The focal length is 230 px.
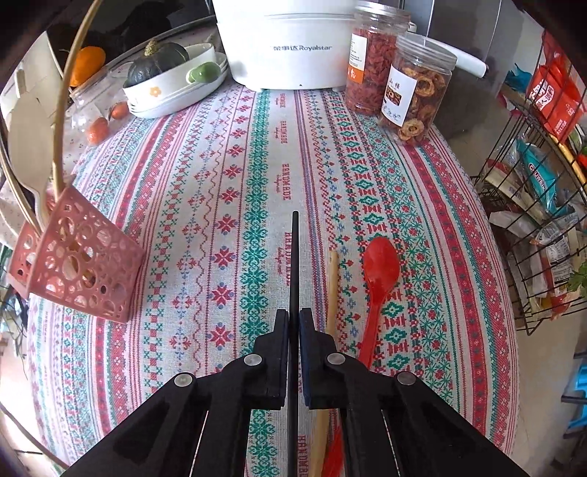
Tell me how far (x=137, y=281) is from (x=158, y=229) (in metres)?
0.05

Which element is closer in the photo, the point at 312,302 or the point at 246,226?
the point at 312,302

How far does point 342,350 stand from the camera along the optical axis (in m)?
0.13

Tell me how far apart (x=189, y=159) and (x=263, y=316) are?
0.18 metres

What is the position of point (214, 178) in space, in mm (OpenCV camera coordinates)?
(-75, -74, 191)

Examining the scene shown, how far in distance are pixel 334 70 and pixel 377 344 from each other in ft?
0.96

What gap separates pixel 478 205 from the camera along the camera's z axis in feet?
0.56

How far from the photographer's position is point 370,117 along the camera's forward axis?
22.3 centimetres

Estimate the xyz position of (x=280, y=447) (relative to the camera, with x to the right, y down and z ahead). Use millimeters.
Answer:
(-9, 121, 107)

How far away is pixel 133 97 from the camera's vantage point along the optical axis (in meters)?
0.19

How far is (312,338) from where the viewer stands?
0.293 feet

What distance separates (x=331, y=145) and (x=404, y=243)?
0.12 metres

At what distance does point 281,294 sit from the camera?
5.89 inches

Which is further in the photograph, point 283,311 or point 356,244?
point 356,244

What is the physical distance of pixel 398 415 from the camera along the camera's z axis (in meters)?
0.05

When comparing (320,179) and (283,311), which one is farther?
(320,179)

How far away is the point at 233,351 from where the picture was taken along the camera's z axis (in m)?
0.13
